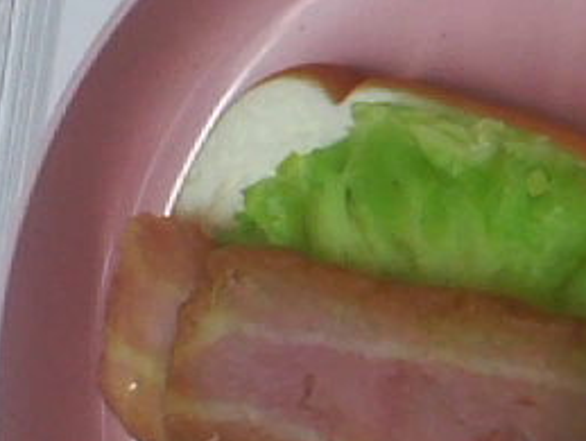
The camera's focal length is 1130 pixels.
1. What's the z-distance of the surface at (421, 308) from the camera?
186 mm
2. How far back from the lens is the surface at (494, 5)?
205 mm
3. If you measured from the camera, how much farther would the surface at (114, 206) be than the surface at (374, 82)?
47 mm
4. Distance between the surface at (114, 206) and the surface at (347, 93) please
69 mm
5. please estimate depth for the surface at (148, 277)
229 mm
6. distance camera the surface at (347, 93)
208 mm
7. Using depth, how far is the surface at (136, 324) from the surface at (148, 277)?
10 mm
